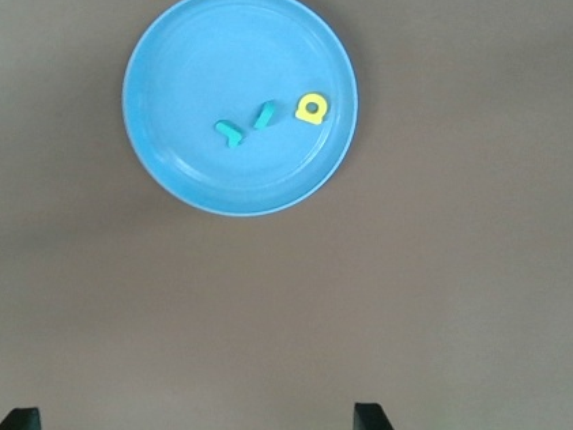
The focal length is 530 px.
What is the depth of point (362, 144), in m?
0.476
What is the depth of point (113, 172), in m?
0.505
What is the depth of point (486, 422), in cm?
62.7
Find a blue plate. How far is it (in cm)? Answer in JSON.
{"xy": [232, 49], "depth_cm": 44.1}
